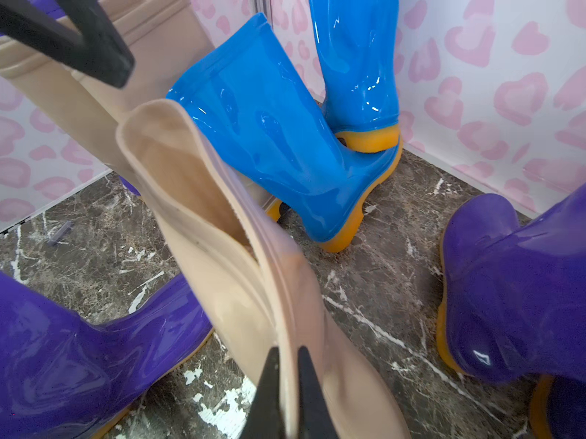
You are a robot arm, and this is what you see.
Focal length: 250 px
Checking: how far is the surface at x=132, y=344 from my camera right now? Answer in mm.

255 mm

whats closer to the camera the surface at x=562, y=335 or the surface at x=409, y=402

the surface at x=562, y=335

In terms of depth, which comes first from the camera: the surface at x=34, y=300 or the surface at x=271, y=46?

the surface at x=34, y=300

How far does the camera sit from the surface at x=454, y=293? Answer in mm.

289 mm

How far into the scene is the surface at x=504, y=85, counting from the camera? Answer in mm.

362 mm

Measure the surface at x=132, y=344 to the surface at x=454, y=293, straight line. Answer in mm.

360 mm

